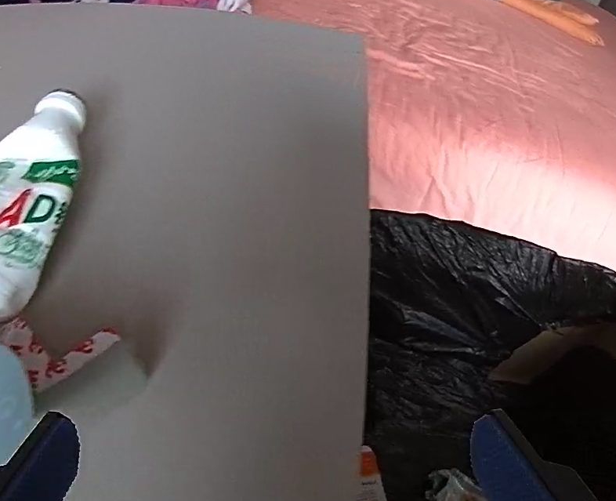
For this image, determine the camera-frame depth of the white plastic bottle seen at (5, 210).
Roughly 20cm.
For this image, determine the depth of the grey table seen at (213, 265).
Roughly 24cm.
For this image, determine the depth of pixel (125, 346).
Roughly 19cm.
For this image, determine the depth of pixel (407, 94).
Roughly 90cm.
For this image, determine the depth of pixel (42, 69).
Roughly 33cm.
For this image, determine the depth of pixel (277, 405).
Roughly 21cm.
